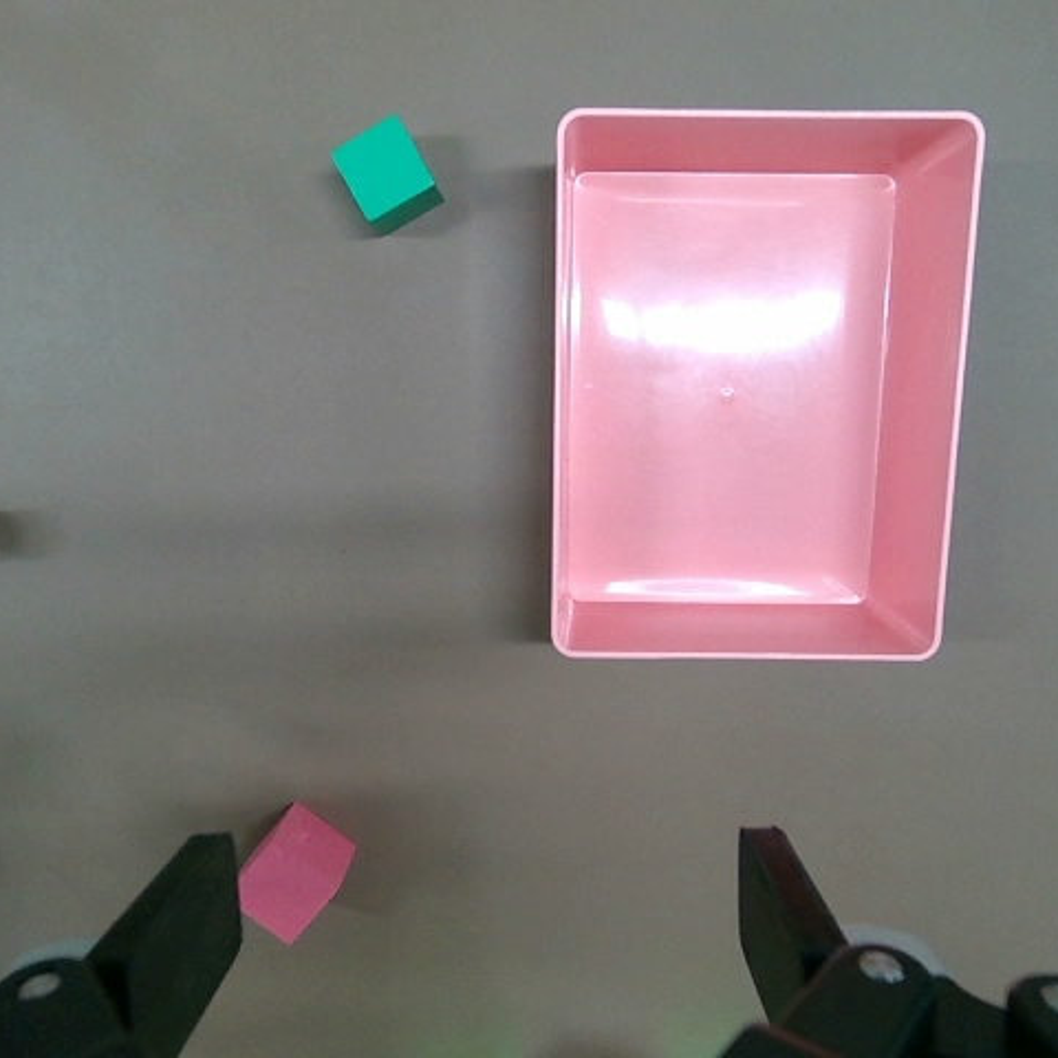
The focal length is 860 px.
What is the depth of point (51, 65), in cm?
57.0
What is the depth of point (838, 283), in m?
0.585
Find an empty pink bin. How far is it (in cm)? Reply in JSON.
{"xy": [929, 386], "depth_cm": 53.3}
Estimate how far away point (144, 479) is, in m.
0.619
